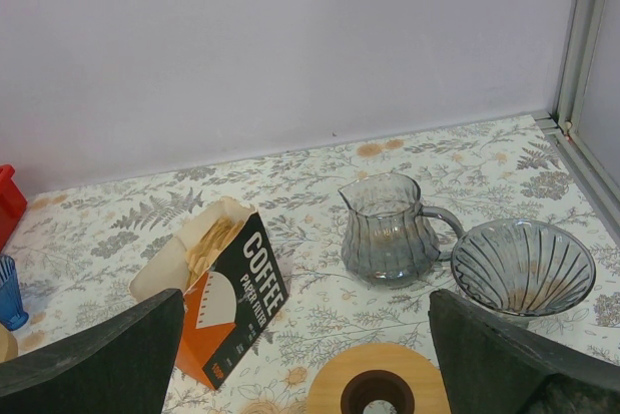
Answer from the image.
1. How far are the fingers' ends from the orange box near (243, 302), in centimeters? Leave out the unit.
28.5
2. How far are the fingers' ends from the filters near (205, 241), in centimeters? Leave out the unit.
29.1
